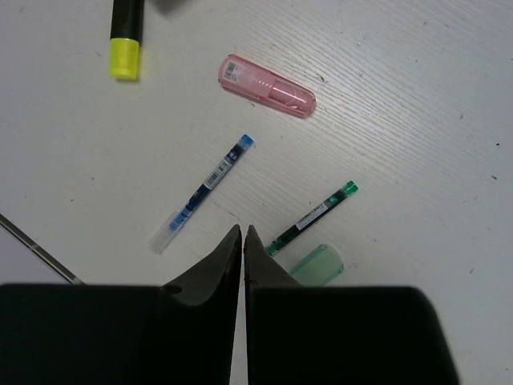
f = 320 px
Relative to where the hand is now, is the blue pen at pixel x=166, y=233 left or right?
=> left
Is the green pen at pixel x=349, y=188 at a distance of less than 6 centimeters from the tips of the gripper fingers? Yes or no?
=> no
Figure out whether the yellow-capped highlighter at pixel x=127, y=11 lies left or right of the hand.
=> left
How deep is the blue pen at pixel x=166, y=233 relative to the fingertips, in the gripper's pointing direction? Round it.
=> 8 centimeters
Along the tool's pointing axis, how far past the tip is the yellow-capped highlighter at pixel x=127, y=11? Round it.
=> 22 centimeters
